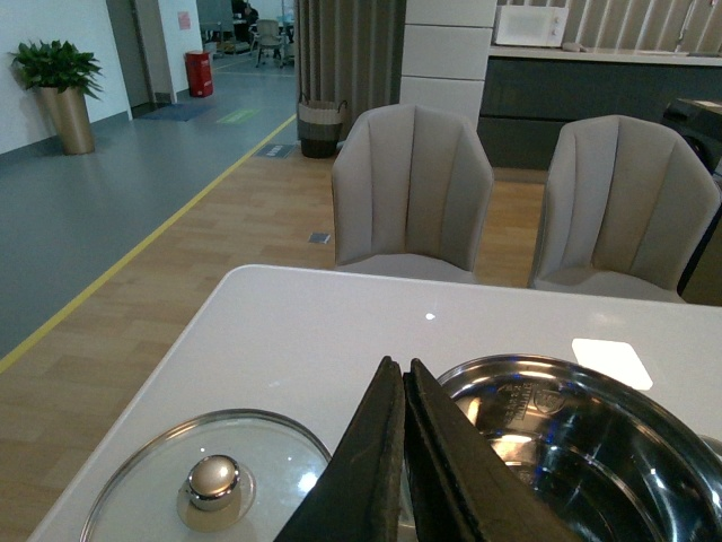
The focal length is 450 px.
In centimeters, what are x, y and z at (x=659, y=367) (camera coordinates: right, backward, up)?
(43.5, -64.8, -13.1)

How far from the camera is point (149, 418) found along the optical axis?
0.546 metres

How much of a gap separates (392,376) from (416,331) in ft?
2.041

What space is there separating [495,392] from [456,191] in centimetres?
104.5

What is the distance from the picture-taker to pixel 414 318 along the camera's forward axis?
731mm

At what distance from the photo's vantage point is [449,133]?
4.441ft

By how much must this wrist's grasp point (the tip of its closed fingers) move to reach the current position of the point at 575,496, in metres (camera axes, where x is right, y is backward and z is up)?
(0.187, -0.303, -0.177)

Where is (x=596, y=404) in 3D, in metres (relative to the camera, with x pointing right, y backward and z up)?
(0.216, -0.408, -0.116)

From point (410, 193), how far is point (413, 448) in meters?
1.427

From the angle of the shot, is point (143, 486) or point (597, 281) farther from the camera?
point (597, 281)

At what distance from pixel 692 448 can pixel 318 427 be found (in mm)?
366

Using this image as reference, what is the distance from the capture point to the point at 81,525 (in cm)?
42.9

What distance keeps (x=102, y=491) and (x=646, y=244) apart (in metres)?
1.491

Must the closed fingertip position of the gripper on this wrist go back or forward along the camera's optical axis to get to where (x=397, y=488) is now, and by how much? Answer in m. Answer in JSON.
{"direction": "back", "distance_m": 0.038}

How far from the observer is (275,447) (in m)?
0.504

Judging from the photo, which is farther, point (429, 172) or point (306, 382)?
point (429, 172)

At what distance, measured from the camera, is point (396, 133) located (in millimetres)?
1387

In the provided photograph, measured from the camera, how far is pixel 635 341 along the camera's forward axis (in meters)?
0.695

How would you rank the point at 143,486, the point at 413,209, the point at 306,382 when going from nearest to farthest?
the point at 143,486 < the point at 306,382 < the point at 413,209

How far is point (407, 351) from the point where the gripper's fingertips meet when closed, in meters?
0.573

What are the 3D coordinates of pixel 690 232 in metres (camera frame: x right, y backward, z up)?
(0.936, -1.261, 0.129)

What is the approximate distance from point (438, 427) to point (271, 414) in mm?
481

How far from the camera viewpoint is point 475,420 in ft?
1.375

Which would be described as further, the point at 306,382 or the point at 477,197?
the point at 477,197

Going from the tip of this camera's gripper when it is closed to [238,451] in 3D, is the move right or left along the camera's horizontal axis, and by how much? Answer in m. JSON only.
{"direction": "left", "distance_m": 0.143}

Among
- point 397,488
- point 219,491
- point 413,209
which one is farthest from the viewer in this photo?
point 413,209

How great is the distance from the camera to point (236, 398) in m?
0.579
